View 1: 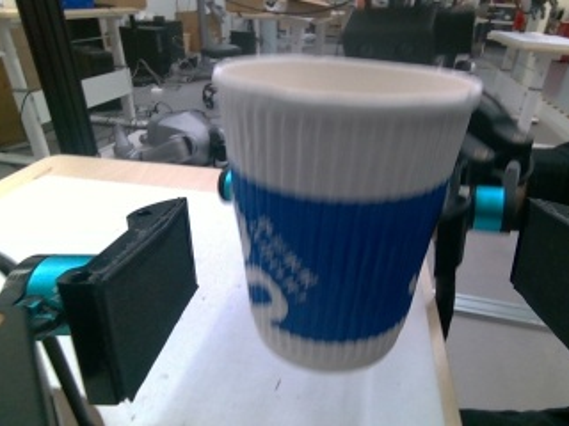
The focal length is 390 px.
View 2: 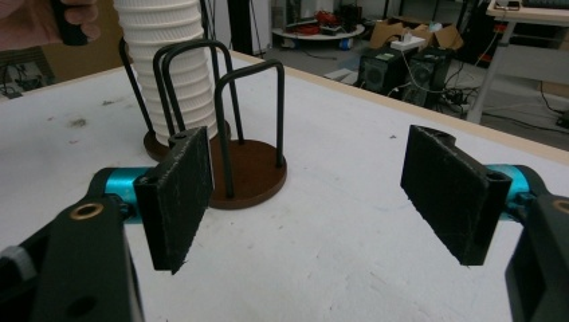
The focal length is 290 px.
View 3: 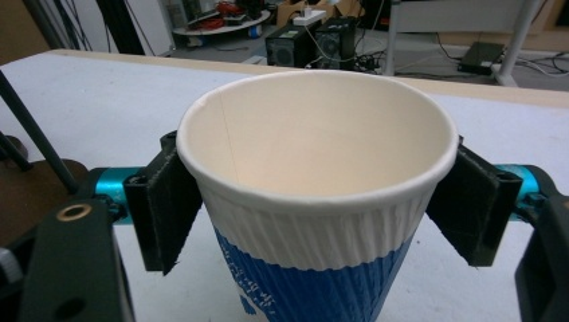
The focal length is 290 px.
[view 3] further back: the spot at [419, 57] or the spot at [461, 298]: spot at [419, 57]
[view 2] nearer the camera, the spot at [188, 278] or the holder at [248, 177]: spot at [188, 278]
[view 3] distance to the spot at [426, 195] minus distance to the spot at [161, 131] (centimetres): -20.3
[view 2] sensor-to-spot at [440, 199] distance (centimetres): 8.9
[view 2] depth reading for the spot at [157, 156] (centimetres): 33.4
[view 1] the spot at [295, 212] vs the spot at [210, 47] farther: spot at [210, 47]
